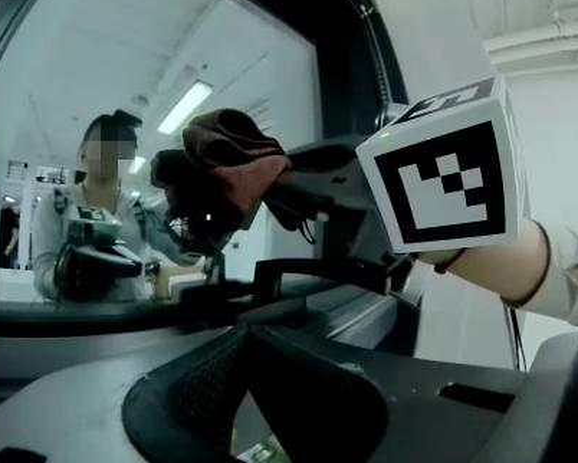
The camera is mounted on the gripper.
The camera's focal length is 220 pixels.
- Depth of the point at (204, 76) minus depth of the point at (420, 84)?
- 1.306m
- Can you tell if the point at (216, 92) is closer to the camera than the point at (252, 166)?
- no
- From the camera, how far is the cloth at (229, 148)?
- 0.150m
- Depth check: is the point at (98, 72) in front of the point at (329, 203) from the camera's point of view?
- no
- what depth is the point at (311, 186) at
- 0.157m
- Now find how far the cloth at (229, 148) is from the point at (252, 166).
- 0.022m
- Calculate the distance from the point at (216, 92) to the point at (420, 84).
- 2.212m
